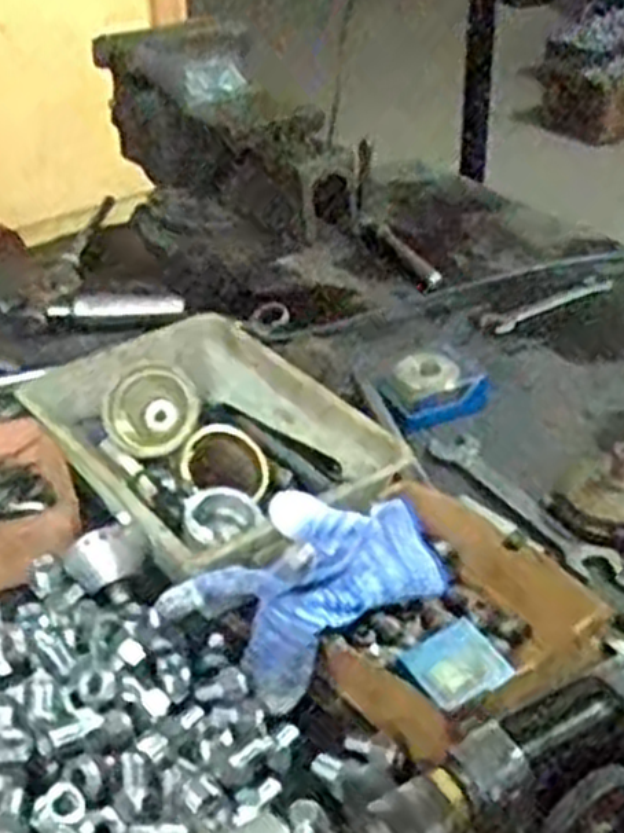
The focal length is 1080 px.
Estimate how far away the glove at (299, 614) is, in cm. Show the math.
Endpoints: (154, 611), (450, 579)
Physical size ≈ 16.9 cm
Size in the image = √((450 - 154)² + (611 - 579)²) = 298 px
Depth = focal length × physical size / size in the image = 1080 × 16.9 / 298 = 61.2 cm
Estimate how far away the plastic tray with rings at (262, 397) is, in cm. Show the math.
Endpoints: (87, 356), (265, 562)
Physical size ≈ 18.5 cm
Size in the image = √((265 - 87)² + (562 - 356)²) = 272 px
Depth = focal length × physical size / size in the image = 1080 × 18.5 / 272 = 73.5 cm
